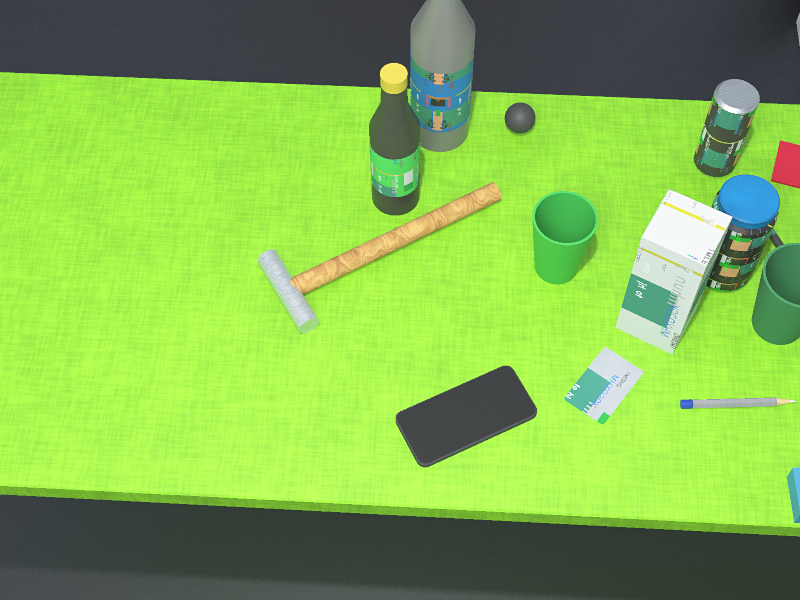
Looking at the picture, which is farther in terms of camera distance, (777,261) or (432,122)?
(432,122)

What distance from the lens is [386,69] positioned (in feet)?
4.490

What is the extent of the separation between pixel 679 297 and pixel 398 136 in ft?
1.190

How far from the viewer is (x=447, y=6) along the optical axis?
140.5 cm

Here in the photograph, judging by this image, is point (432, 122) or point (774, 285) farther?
point (432, 122)

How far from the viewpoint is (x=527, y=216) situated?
1547 millimetres

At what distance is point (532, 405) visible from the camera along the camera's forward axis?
1.406m

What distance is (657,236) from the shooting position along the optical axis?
51.12 inches

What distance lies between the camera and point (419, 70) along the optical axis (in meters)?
1.482

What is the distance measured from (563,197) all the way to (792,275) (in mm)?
278

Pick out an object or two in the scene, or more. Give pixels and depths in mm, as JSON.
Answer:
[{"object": "box", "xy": [671, 270], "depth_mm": 1318}, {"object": "hammer", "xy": [364, 254], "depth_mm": 1492}]

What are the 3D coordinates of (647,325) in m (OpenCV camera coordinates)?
(0.283, 0.029, 1.425)

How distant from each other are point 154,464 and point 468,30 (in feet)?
1.997

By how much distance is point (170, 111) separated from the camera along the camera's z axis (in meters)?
1.636

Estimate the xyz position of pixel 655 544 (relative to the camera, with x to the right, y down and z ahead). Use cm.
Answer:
(42.0, 40.2, 205.0)

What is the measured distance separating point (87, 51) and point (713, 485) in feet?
5.732

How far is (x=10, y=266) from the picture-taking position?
1.515m

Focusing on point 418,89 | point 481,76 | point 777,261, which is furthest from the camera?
point 481,76
